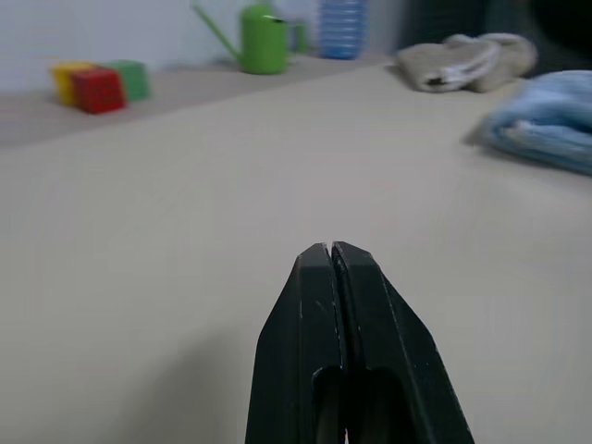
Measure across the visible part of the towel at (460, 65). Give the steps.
True size ≈ 12.1 cm
Edge pixels: (403, 69), (494, 64)
Apparent size = √((494 - 403)² + (69 - 64)²) = 91 px
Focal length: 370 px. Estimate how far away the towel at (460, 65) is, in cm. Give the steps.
Distance = focal length · true size / apparent size = 370 · 12.1 / 91 = 49.2 cm
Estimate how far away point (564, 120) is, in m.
0.293
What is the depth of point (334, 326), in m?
0.064
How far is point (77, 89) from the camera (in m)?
0.395
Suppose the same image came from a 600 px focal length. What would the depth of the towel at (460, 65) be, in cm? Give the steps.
Distance = focal length · true size / apparent size = 600 · 12.1 / 91 = 79.8 cm
